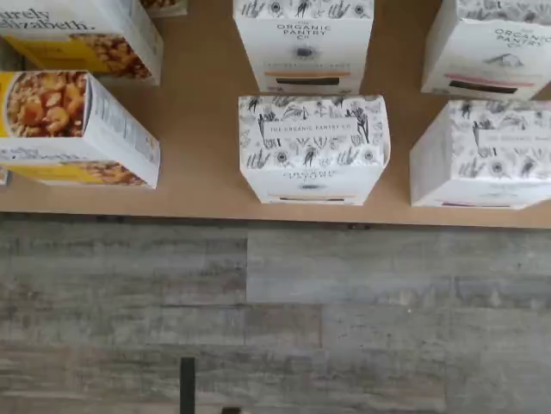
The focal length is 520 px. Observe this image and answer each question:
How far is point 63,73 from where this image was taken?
0.43 metres

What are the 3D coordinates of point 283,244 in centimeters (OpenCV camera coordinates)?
(0.1, 3.6, 67.4)

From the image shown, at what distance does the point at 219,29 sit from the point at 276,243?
27.6 cm

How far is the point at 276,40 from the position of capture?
19.21 inches

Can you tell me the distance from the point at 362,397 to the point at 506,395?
171mm

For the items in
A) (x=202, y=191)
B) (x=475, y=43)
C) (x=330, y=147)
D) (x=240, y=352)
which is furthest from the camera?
(x=240, y=352)

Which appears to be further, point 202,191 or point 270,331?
point 270,331

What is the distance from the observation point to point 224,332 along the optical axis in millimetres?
660

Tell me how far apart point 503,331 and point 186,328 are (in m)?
0.39

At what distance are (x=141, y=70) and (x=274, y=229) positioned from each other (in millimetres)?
251

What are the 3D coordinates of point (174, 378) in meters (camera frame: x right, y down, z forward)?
(-0.136, 0.203, 0.656)

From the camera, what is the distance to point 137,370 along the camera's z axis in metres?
0.66

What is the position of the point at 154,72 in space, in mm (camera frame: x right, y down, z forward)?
(-151, -168, 613)

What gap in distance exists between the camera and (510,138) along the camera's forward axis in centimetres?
41.8

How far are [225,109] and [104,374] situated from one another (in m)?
0.36

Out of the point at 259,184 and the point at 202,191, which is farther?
the point at 202,191

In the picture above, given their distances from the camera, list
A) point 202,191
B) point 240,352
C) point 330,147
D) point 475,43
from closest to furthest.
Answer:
point 330,147, point 475,43, point 202,191, point 240,352

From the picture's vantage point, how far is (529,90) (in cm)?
57.0

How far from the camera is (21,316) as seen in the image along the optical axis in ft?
2.23

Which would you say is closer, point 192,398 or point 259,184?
point 259,184

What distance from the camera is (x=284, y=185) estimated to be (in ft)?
1.61

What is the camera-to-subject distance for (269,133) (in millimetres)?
429

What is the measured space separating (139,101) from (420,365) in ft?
1.54
